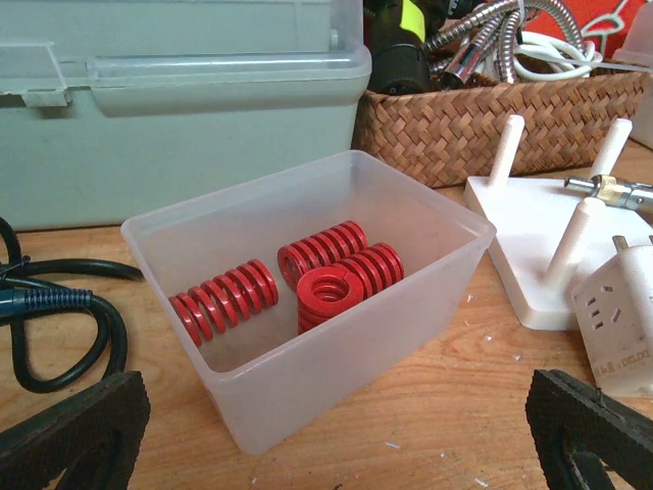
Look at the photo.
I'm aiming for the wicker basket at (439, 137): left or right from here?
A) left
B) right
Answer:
B) right
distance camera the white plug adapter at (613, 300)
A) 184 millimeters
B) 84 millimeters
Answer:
A) 184 millimeters
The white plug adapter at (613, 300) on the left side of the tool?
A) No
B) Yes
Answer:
A) No
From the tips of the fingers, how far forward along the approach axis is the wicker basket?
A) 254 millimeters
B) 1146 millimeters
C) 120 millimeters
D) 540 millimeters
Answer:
A) 254 millimeters
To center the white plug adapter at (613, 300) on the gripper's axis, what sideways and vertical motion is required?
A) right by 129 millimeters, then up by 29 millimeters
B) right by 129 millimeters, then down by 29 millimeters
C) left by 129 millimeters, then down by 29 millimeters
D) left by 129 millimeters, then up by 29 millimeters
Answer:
B) right by 129 millimeters, then down by 29 millimeters
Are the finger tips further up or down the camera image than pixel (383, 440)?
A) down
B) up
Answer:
B) up
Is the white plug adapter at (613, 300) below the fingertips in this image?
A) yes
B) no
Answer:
B) no
